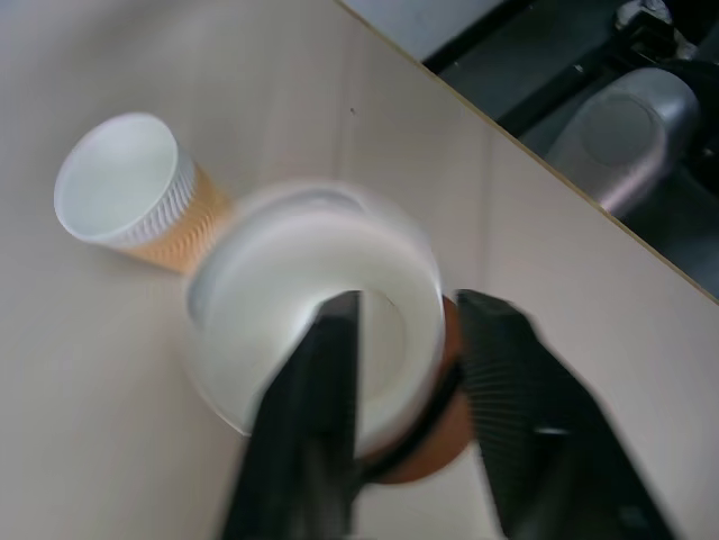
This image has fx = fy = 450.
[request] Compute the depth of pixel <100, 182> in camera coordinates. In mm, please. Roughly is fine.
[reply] 230
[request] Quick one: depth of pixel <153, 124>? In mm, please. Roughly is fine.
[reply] 219
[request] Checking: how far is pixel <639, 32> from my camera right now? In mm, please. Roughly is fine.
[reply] 867
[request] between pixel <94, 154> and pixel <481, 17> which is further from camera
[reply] pixel <481, 17>
